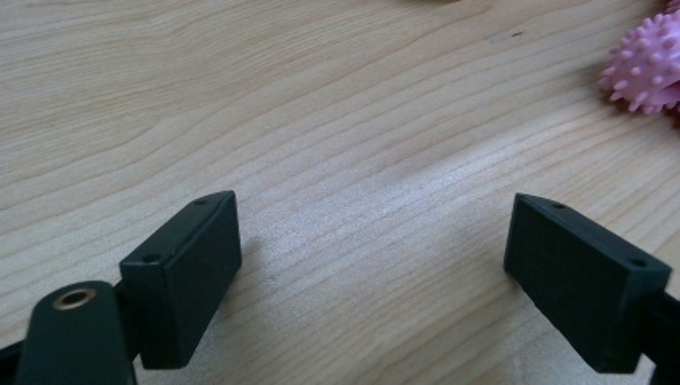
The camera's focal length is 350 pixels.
Operator: checking depth order, point (133, 284) or the toy located at (647, 68) nearer the camera?
Robot: Point (133, 284)
Operator: Between point (536, 299) and point (440, 85), which is at greater depth?
Robot: Point (440, 85)
Operator: Give the depth of point (554, 84) relative to the camera. Measure in mm. A rough figure will do.
Robot: 141 millimetres
Operator: I want to know how far point (7, 137) is from the camera. Measure in mm. A rough figure will do.
Robot: 126 millimetres
